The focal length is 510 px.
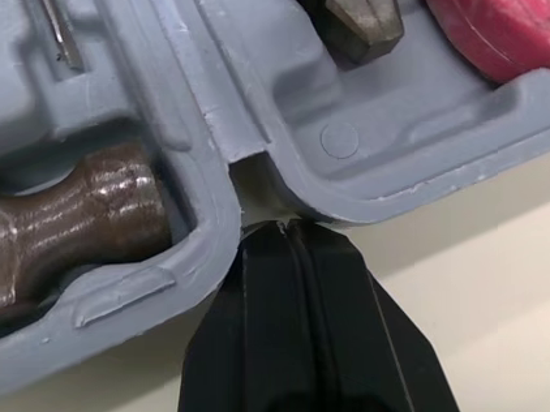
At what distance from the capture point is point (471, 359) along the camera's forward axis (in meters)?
0.099

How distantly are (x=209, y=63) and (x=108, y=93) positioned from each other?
0.063ft

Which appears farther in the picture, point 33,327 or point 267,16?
point 267,16

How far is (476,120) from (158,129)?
6.2cm

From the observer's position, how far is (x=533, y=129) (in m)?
0.099

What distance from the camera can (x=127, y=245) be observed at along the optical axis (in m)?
0.082

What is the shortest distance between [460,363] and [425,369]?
39 mm

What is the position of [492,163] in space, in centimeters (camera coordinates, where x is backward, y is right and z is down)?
(-9.5, 3.9, -0.8)

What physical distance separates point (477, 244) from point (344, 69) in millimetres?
44

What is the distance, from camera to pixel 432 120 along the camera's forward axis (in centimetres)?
10.4

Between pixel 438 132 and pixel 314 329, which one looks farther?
pixel 438 132

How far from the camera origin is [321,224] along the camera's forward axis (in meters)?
0.094

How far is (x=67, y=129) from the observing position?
0.090 m

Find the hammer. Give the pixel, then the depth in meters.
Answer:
(1,252), 0.079 meters

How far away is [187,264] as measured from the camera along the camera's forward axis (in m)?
0.079

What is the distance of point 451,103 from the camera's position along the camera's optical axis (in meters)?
0.106

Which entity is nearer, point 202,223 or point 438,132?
point 202,223

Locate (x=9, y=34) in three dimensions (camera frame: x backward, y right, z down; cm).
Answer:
(-8.9, -4.8, -3.1)
